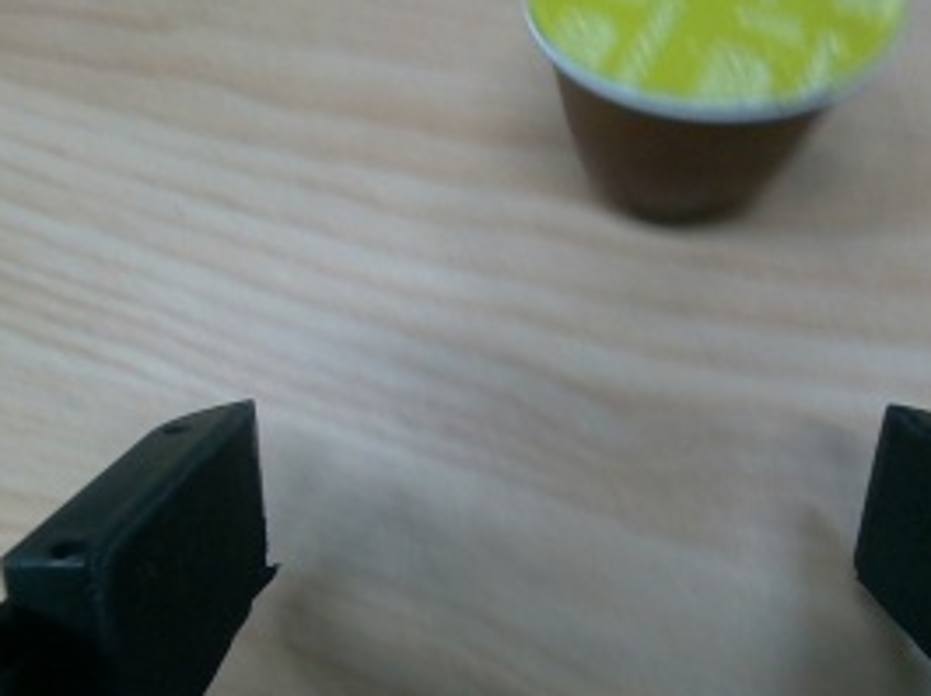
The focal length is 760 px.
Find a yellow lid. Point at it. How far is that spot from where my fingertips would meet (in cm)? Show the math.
Where the fingertips would meet: at (545, 456), depth ≈ 11.2 cm
Yellow lid: at (719, 54), depth ≈ 10.1 cm
Ahead = object depth - fingertip depth = 10.1 - 11.2 = -1.1 cm
Right of the fingertips ≈ 2.2 cm
Down from the fingertips ≈ -5.4 cm
Distance = √(ahead² + right² + down²) = √((-1.1)² + 2.2² + (-5.4)²) = 5.9 cm
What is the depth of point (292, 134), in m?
0.153
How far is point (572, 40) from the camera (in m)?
0.105
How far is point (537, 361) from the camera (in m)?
0.122
